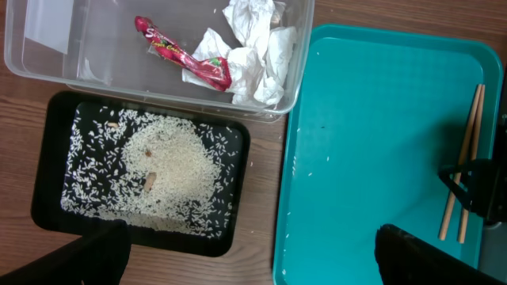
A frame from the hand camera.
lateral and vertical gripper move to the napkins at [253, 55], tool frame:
0.1 cm left / 2.8 cm up.
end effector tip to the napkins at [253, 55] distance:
28.2 cm.
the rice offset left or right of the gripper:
12.9 cm left.
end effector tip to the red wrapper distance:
29.0 cm.
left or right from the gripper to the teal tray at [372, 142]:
Right.
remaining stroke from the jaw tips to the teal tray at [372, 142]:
27.6 cm.
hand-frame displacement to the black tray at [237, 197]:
2.5 cm left / 16.5 cm down / 23.3 cm forward.
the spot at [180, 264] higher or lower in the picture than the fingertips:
Lower.
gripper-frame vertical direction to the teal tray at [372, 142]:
Down.
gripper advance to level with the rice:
24.8 cm.
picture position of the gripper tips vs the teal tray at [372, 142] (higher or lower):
Lower.
